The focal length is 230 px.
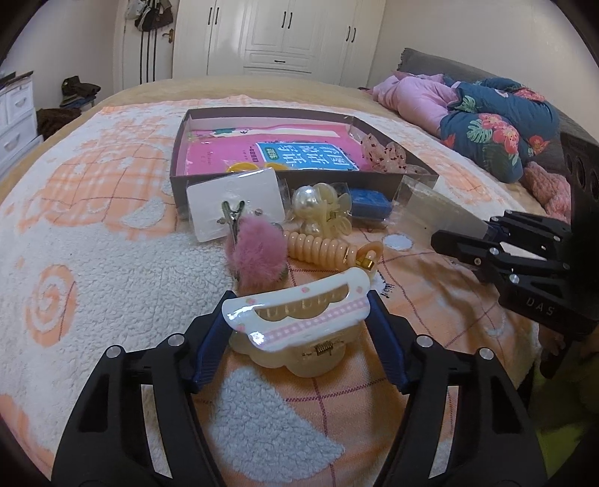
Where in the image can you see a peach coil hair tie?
(321, 251)

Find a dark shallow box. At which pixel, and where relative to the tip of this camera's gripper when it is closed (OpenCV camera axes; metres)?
[179, 149], offset (-0.123, -0.127, 0.073)

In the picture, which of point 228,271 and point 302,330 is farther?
point 228,271

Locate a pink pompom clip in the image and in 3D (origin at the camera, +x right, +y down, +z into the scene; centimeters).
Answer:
(258,251), at (-2.1, 0.7, 11.8)

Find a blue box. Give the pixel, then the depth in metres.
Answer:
[369, 202], 0.191 metres

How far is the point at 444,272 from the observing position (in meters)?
0.17

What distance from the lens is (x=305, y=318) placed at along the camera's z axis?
10.0 cm

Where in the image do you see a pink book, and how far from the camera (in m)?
(277,153), 0.275 m

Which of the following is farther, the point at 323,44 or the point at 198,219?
the point at 323,44

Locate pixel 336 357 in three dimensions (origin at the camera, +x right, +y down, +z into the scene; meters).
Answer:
(0.018, 0.057, 0.099)

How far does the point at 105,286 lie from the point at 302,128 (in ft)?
1.21

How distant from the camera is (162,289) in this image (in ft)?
0.38

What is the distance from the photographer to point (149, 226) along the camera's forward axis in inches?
6.20

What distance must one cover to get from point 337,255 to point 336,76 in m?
2.95

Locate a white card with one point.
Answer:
(235, 202)

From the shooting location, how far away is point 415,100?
743 mm

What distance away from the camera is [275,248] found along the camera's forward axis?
12.1 centimetres

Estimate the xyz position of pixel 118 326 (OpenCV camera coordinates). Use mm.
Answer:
(-99, 48, 90)

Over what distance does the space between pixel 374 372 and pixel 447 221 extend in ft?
0.38

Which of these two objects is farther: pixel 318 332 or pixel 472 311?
pixel 472 311

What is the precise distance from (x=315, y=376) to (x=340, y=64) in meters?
3.04

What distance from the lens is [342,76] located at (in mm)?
2294

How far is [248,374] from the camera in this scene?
93 millimetres
